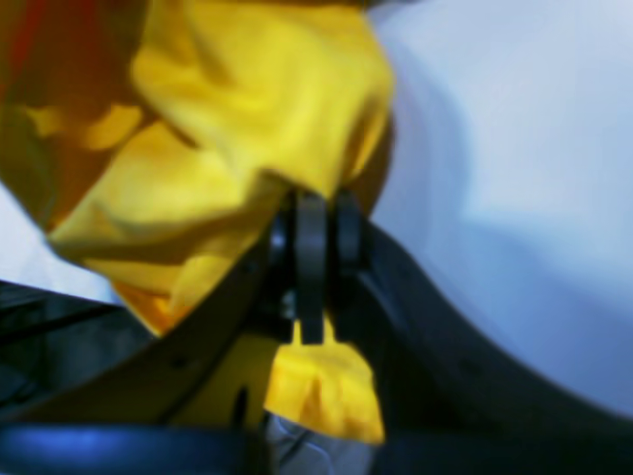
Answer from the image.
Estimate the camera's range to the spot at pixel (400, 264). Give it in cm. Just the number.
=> 8.3
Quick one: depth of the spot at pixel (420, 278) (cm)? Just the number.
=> 7.9
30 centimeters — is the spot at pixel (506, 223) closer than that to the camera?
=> yes
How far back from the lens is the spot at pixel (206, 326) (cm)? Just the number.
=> 6.7
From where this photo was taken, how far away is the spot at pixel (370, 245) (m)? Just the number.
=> 0.090
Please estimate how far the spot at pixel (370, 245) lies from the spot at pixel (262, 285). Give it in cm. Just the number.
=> 2.8
